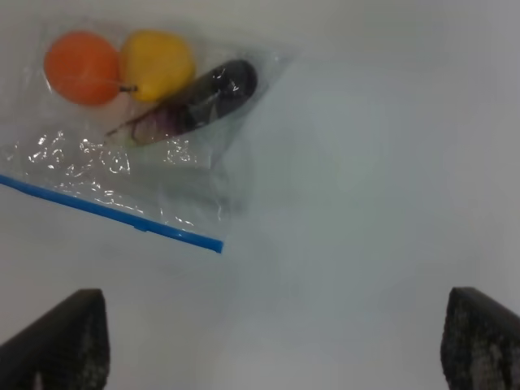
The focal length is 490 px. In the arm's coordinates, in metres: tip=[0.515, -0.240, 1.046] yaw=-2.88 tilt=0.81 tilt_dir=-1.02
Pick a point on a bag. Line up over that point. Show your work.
Bag: at (106, 162)
Where the gripper would land: (363, 367)
Error right in the picture ≈ -0.247 m
Error up in the picture ≈ 0.207 m
Picture right, in the arm's axes = (cos(yaw), sin(yaw)) = (cos(-2.88), sin(-2.88)) = (-0.966, -0.259)
Picture up, in the arm's axes = (-sin(yaw), cos(yaw)) = (0.259, -0.966)
Move = error right · picture right + error up · picture up = -0.247 · (-0.966, -0.259) + 0.207 · (0.259, -0.966) = (0.292, -0.136) m
Goal = tip + move = (0.515, -0.240) + (0.292, -0.136) = (0.807, -0.376) m
Length of the move = √(0.292² + (-0.136)²) = 0.322 m
Lined up before moving (within 0.02 m)? 0.322 ≥ 0.02, so no
